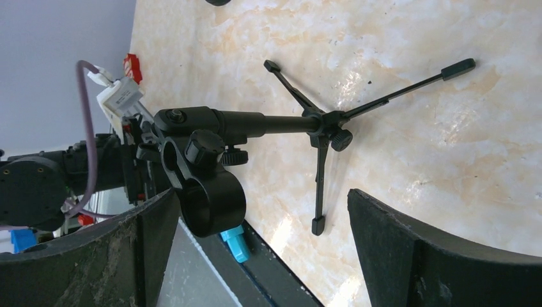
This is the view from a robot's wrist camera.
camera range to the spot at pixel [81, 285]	3 inches
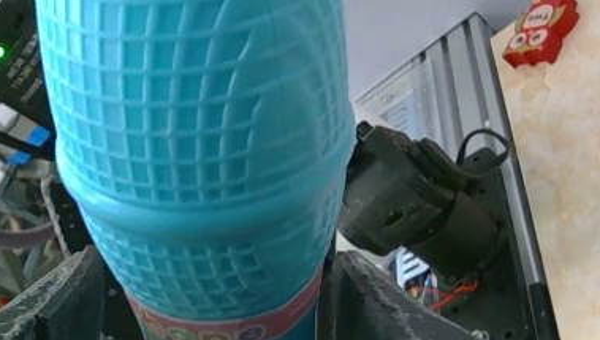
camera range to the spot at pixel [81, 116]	3 inches
